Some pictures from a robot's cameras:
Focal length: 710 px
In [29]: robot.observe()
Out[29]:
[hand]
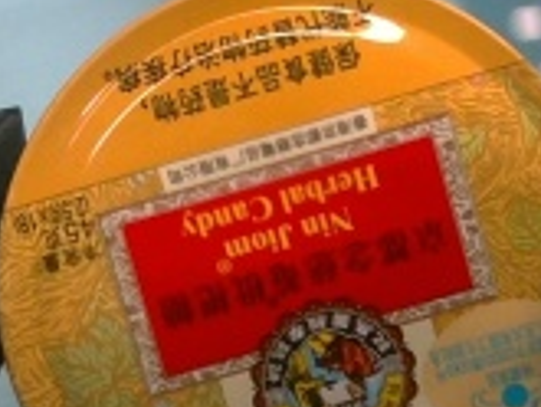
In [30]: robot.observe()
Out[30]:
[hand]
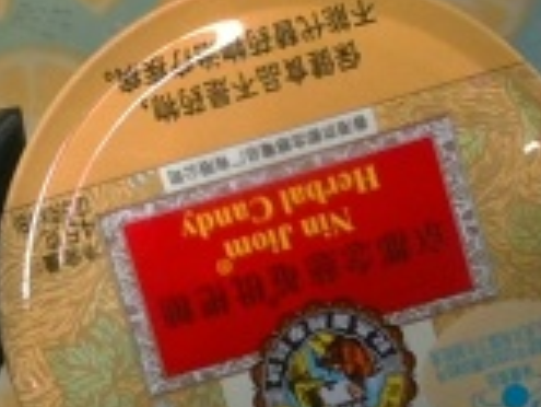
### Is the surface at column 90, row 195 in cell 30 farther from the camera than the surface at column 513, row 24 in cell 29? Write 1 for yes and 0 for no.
0

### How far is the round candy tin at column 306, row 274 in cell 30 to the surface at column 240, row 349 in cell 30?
~1.0 cm.

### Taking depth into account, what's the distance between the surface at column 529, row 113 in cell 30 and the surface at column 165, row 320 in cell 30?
~4.3 cm.

